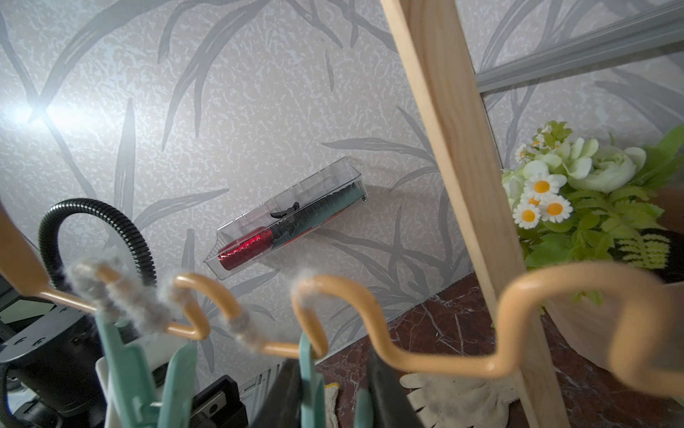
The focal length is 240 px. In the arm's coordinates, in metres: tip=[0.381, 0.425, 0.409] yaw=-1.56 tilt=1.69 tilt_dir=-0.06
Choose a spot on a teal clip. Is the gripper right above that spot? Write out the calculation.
Teal clip: at (308, 370)
Going straight down, the gripper lands at: (335, 352)
Error right in the picture ~ -0.004 m
Error up in the picture ~ -0.014 m
Picture right, in the arm's axes = (cos(yaw), sin(yaw)) = (cos(-1.56), sin(-1.56)) = (0.011, -1.000)
Picture up, in the arm's axes = (-sin(yaw), cos(yaw)) = (1.000, 0.011)
Move = error right * picture right + error up * picture up = -0.004 * (0.011, -1.000) + (-0.014) * (1.000, 0.011) = (-0.014, 0.004) m
Goal = tip + move = (0.381, 0.425) + (-0.014, 0.004) = (0.367, 0.429) m
Length of the move = sqrt((-0.014)**2 + 0.004**2) = 0.015 m
Lined up (within 0.02 m)? 0.015 < 0.02, so yes
